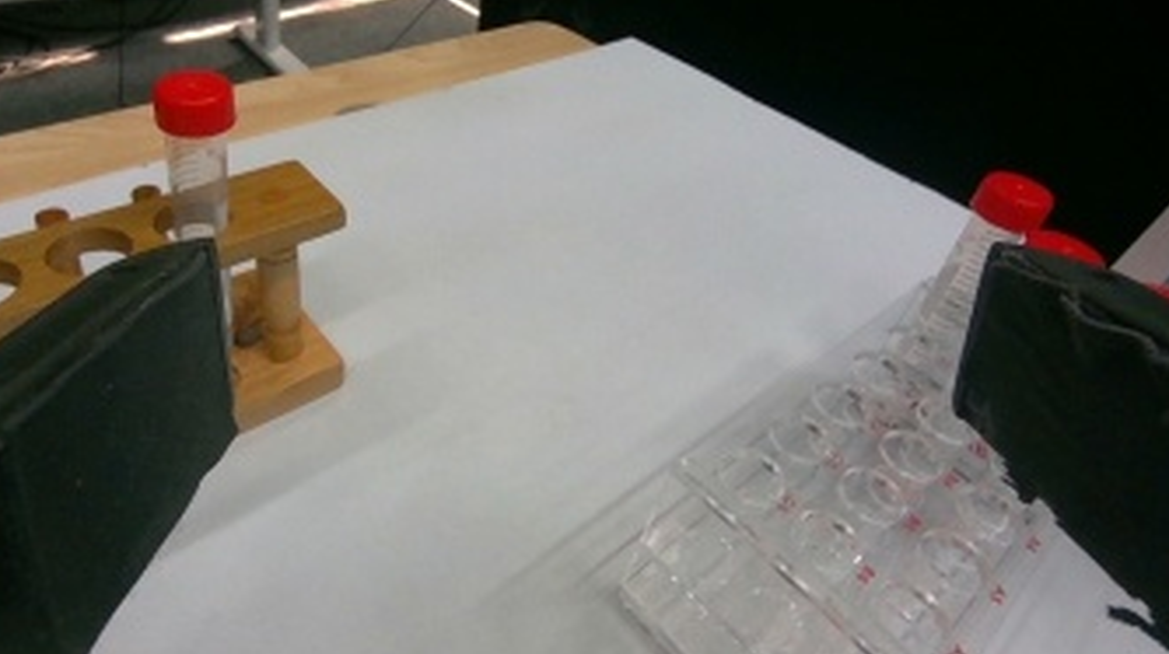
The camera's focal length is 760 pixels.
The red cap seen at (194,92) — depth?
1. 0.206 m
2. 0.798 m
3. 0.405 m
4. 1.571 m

1.

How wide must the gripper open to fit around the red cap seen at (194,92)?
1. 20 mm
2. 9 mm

1.

